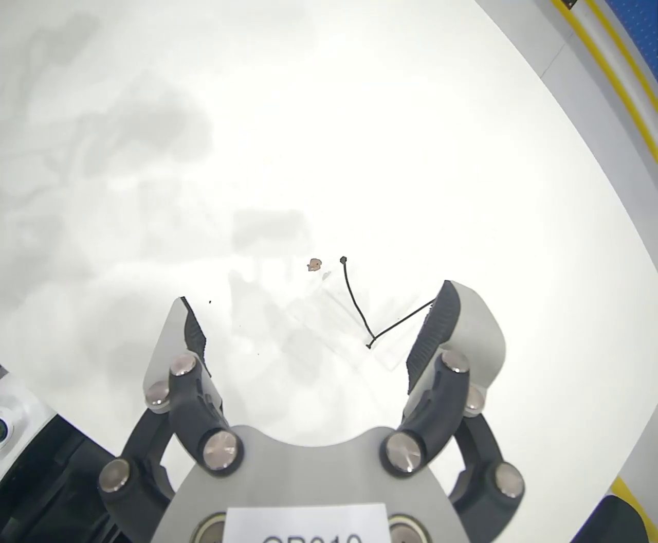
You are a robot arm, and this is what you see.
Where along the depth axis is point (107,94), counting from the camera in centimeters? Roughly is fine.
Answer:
The z-distance from the camera to point (107,94) is 20cm.
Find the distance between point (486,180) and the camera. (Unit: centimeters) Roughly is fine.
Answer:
Point (486,180) is at a depth of 28cm.
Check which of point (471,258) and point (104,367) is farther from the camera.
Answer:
Between point (471,258) and point (104,367), the greater distance from the camera belongs to point (471,258).
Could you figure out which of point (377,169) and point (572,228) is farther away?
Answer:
For point (377,169) versus point (572,228), the deeper object is point (572,228).
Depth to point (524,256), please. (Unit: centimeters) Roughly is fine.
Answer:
The camera sees point (524,256) at a depth of 29cm.
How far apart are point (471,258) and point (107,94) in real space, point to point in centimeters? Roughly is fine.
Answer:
Measured in 3D, the distance from point (471,258) to point (107,94) is 38cm.
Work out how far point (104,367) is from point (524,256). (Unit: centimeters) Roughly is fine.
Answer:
The segment joining point (104,367) and point (524,256) has a length of 43cm.
